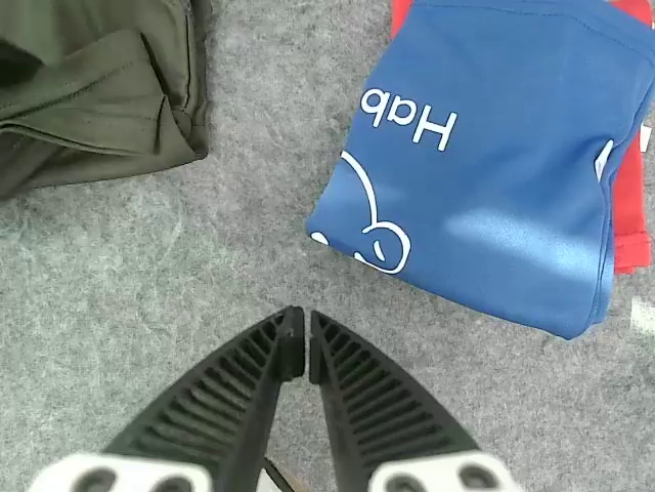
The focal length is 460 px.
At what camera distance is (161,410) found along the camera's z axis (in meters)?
0.090

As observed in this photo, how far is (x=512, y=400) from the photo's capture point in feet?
0.972

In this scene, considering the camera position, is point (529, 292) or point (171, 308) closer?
point (529, 292)

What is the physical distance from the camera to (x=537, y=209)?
8.87 inches

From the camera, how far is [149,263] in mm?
264

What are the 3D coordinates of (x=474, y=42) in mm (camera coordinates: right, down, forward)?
(70, -104, 237)

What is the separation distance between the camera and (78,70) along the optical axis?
25.4 centimetres

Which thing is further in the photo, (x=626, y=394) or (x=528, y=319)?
(x=626, y=394)

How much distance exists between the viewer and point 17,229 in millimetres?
255

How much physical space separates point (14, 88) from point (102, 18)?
0.061 m

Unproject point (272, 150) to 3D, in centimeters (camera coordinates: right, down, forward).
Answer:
(-3.8, -5.7, 27.4)

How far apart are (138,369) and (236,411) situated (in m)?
0.198

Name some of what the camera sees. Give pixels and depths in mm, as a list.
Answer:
- blue shirt (491, 154): 231 mm
- red shirt (626, 205): 249 mm

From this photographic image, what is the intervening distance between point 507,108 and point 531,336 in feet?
0.490

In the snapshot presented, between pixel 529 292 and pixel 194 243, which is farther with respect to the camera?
pixel 194 243

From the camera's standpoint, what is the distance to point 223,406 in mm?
93

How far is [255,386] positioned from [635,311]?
11.78 inches

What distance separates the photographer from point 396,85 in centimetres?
24.0
